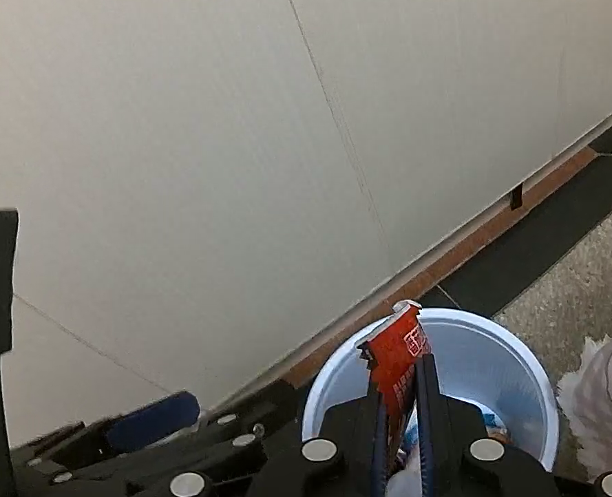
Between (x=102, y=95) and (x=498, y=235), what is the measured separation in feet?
2.23

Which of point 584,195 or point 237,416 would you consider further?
point 584,195

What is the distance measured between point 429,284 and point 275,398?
60.4cm

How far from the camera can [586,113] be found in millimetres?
642

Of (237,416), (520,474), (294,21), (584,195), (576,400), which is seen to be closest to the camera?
(520,474)

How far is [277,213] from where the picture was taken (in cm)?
47.9

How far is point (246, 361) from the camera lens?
628 millimetres

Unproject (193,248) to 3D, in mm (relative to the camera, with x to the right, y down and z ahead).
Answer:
(-123, -1, 452)

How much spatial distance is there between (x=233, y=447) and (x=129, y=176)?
12.52 inches

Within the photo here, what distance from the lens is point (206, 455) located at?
10.6cm

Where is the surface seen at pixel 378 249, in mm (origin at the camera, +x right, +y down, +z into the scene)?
(105, 1, 610)

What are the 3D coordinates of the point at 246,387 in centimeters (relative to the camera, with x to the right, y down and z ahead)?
(-10.6, 22.5, 67.4)

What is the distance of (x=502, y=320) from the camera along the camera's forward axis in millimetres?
637

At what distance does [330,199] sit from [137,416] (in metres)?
0.36

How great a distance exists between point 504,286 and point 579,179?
30.1cm

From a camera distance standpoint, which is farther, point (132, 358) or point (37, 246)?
point (132, 358)

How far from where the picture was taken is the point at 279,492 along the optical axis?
0.219 feet

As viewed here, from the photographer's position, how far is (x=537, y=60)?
1.634ft

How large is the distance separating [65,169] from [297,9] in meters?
0.24

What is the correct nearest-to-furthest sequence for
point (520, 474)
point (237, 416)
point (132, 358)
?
1. point (520, 474)
2. point (237, 416)
3. point (132, 358)

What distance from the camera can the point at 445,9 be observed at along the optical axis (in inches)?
15.38

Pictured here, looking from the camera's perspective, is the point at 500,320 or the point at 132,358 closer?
the point at 132,358

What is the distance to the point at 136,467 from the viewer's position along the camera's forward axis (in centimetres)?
10.3
